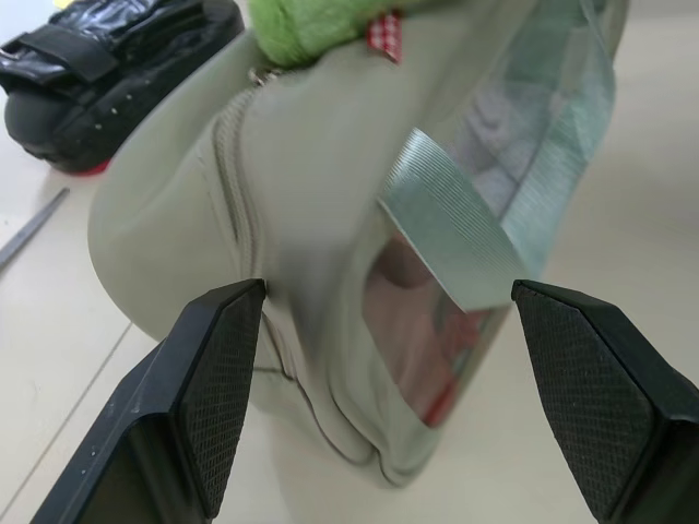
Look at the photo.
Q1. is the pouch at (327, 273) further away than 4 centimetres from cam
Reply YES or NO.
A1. YES

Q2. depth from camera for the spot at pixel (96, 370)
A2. 25.3 centimetres

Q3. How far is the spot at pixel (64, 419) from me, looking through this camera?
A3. 23.9 centimetres

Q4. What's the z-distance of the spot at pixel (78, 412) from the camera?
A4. 24.0 centimetres

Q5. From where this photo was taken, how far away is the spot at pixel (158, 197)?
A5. 11.3 centimetres

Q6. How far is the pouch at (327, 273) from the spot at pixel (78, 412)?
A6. 22.1 centimetres

